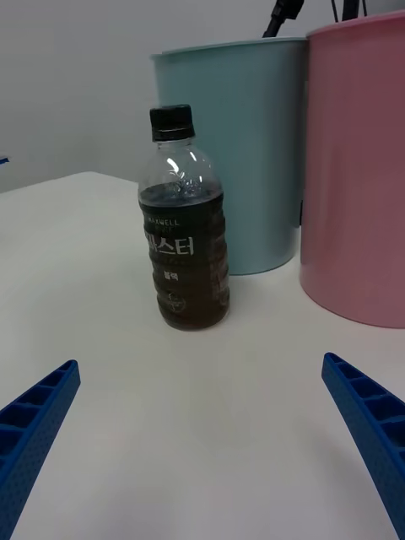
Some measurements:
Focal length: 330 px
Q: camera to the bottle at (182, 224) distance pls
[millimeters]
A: 245 millimeters
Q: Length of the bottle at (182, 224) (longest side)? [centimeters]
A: 18.2 centimeters
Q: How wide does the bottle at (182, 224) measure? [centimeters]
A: 6.4 centimeters
